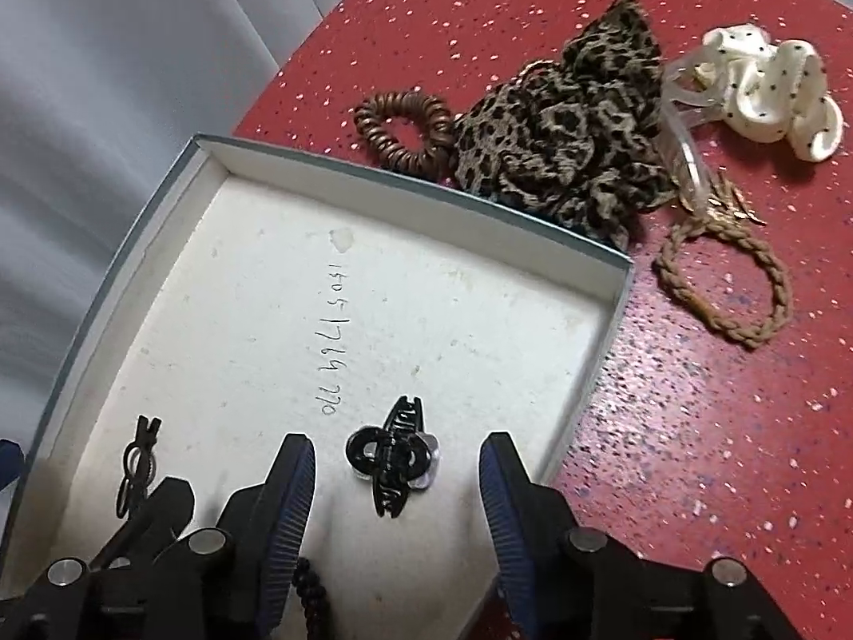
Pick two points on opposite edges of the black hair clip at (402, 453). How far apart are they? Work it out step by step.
True size ≈ 2.7 cm
Edges: (362, 476), (434, 437)
Size in the image = sqrt((434 - 362)^2 + (476 - 437)^2) = 82 px
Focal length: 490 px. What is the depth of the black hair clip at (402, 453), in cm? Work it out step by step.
Distance from the camera = focal length * true size / size in the image = 490 * 2.7 / 82 = 16.1 cm
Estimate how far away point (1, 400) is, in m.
0.372
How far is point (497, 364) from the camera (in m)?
0.176
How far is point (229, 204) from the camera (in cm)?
24.0
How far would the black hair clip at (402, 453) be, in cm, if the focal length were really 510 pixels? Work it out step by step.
Distance from the camera = focal length * true size / size in the image = 510 * 2.7 / 82 = 16.8 cm
